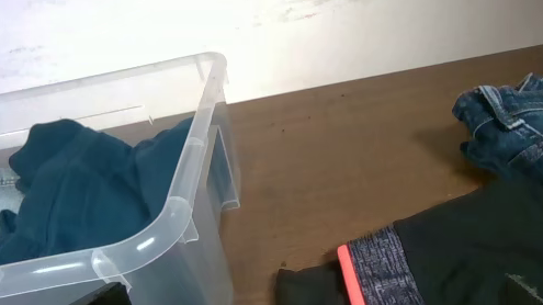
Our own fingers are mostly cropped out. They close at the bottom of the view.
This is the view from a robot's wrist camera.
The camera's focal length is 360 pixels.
depth from camera for the container near (x=188, y=210)
Answer in metres.
About 0.165 meters.

State whether the container near (x=188, y=210) appears left or right of the gripper.
Left.

